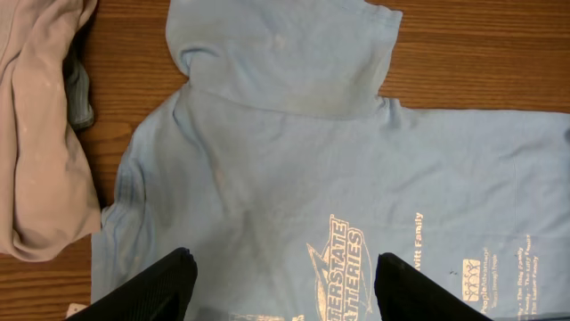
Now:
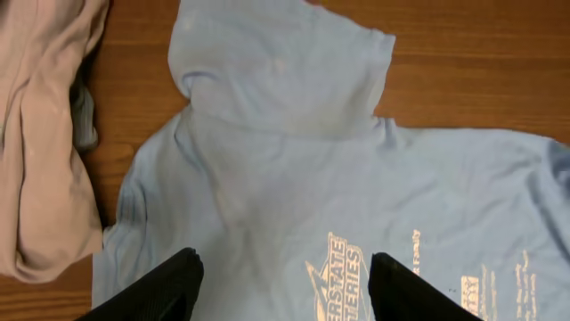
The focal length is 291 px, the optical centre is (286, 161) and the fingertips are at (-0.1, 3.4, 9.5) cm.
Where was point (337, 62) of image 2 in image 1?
[341, 40]
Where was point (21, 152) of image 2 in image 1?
[14, 128]
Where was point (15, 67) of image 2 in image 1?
[5, 38]
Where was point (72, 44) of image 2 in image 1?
[64, 15]
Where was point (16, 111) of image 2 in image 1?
[7, 84]
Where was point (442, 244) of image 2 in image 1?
[445, 227]
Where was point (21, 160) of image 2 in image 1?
[15, 137]
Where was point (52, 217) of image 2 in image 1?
[48, 196]
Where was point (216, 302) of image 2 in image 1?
[216, 283]
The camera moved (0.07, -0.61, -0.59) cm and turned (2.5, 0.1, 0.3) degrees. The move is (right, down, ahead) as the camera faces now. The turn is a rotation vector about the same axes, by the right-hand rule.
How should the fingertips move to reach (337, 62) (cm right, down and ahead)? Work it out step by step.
Same point in image 1: (341, 40)
Lens distortion: small
Without the rotation = (341, 40) rotated by (-2.5, -0.1, -0.3) degrees = (339, 54)
Parallax in y = 54 - 62 = -8 px, too small to triangulate
Estimated depth ≈ 27.5 cm
Right of the camera = (x - centre x) · depth / focal length = (337 - 286) · 27.5 / 291 = 4.8 cm
Down from the camera = (y - centre y) · depth / focal length = (62 - 161) · 27.5 / 291 = -9.4 cm
Offset = (right, down, depth) - fingertips = (4.8, -9.4, 27.5) - (-0.1, 3.4, 9.5) = (4.9, -12.8, 18.0) cm
Between the fingers? no
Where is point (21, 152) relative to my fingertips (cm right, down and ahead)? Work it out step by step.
Same point in image 1: (14, 128)
Lens distortion: small
Without the rotation = (14, 128) rotated by (-2.5, -0.1, -0.3) degrees = (14, 142)
Parallax in y = 142 - 152 = -10 px
Pixels from centre = 142 - 161 = -19 px
Depth = (focal length · move down - pixels from centre · move ahead) / parallax = (291 · (-0.61) - (-19) · (-0.59)) / (-10) = (-177.51 - 11.21) / (-10) = -188.72 / (-10) = 18.9 cm
Right of the camera ≈ -17.5 cm
Down from the camera ≈ -0.6 cm
Offset = (right, down, depth) - fingertips = (-17.5, -0.6, 18.9) - (-0.1, 3.4, 9.5) = (-17.4, -4.0, 9.4) cm
Between the fingers? no
